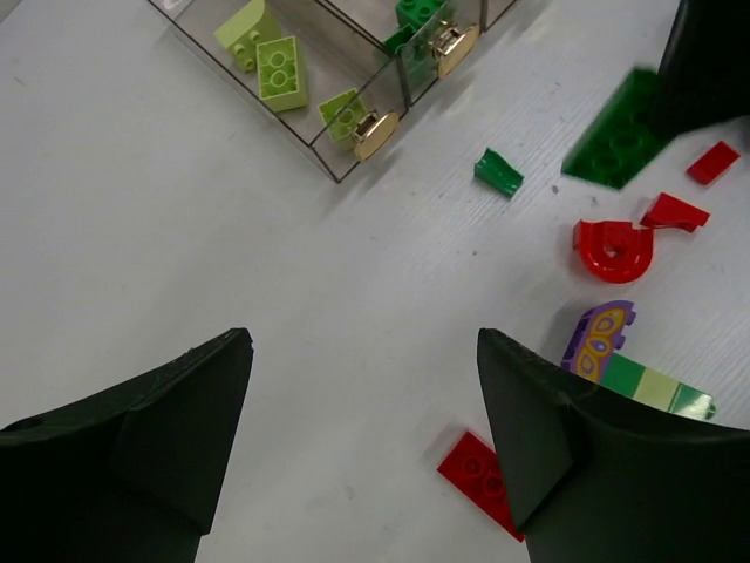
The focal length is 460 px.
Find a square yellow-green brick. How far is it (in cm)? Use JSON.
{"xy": [658, 387], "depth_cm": 26.0}
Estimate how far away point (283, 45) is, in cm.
34.9
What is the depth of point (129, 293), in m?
0.37
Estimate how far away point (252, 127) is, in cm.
36.8
